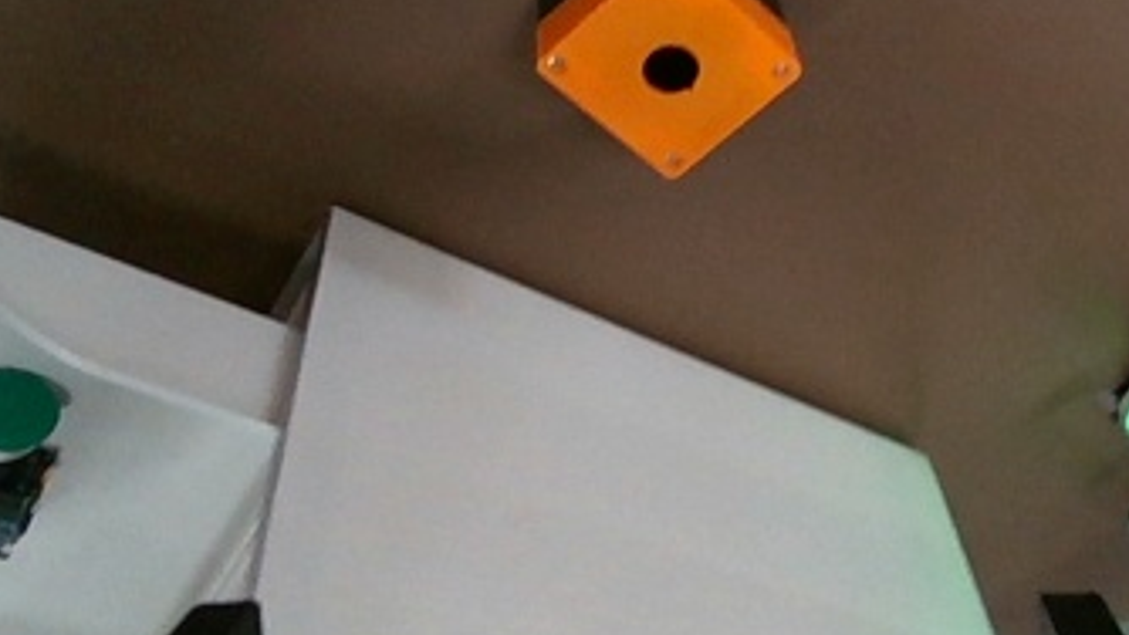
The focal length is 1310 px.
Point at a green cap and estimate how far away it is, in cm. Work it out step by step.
Location: (5, 410)
Edges: (8, 369), (8, 457)
Span in pixels = 457 - 369 = 88 px
Actual span ≈ 3.6 cm
Depth = focal length * actual span / span in pixels = 1310 * 3.6 / 88 = 53.6 cm
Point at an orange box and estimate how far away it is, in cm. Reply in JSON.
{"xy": [657, 35], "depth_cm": 49.5}
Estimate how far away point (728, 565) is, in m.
0.552
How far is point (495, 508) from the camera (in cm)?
49.6
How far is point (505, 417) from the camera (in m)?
0.543
